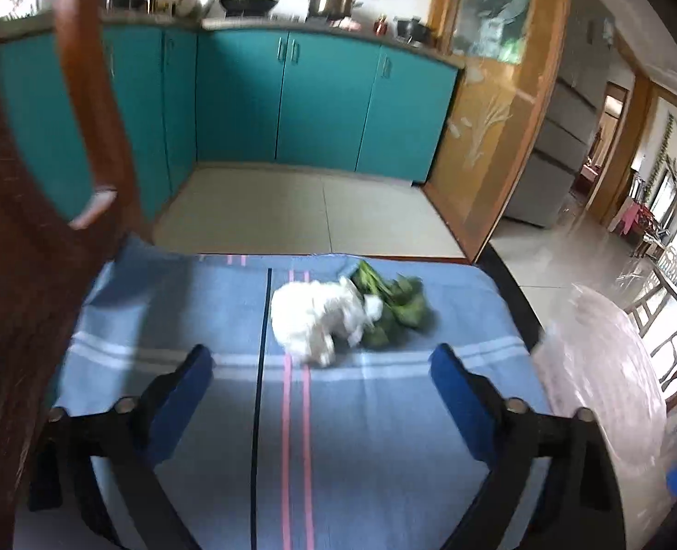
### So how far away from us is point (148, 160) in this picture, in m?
~0.742 m.

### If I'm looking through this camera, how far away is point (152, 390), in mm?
~70 mm.

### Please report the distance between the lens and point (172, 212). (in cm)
~97.9 cm.

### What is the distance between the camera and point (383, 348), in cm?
~23.2 cm.

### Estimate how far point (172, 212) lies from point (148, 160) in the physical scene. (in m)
~0.276 m.

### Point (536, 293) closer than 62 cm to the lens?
No.

